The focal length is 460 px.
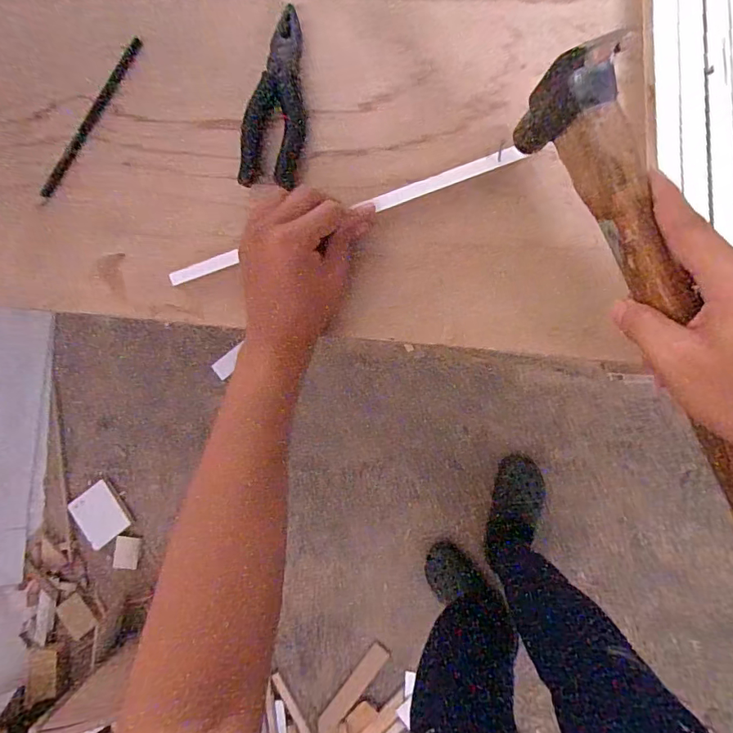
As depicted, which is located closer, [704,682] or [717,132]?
[717,132]

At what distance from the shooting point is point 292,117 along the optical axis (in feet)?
1.219

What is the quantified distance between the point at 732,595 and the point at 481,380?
718 millimetres

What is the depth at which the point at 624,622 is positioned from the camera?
1009 mm

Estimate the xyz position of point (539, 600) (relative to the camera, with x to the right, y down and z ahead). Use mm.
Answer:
(305, 412, 815)

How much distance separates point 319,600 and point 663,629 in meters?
0.763

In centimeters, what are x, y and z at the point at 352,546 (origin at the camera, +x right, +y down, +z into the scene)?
(-3.4, 42.9, 110.4)

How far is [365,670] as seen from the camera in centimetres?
107.6

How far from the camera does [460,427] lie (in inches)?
42.28

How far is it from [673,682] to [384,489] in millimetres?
734

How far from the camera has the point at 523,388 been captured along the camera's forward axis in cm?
105.2

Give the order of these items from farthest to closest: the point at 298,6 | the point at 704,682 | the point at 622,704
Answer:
the point at 704,682
the point at 622,704
the point at 298,6

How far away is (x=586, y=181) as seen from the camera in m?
0.261

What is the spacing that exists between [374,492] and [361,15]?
0.942 metres

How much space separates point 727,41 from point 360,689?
1257mm

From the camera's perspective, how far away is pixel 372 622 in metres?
1.086

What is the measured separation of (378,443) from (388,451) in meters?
0.029

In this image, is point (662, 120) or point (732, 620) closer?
point (662, 120)

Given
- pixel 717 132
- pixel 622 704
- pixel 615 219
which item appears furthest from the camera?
pixel 622 704

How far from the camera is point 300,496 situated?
110.3 centimetres

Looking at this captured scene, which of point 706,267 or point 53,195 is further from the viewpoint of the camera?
point 53,195

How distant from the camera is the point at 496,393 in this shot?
106.0 cm

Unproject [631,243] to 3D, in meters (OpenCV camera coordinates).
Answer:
(0.146, -0.068, 0.255)
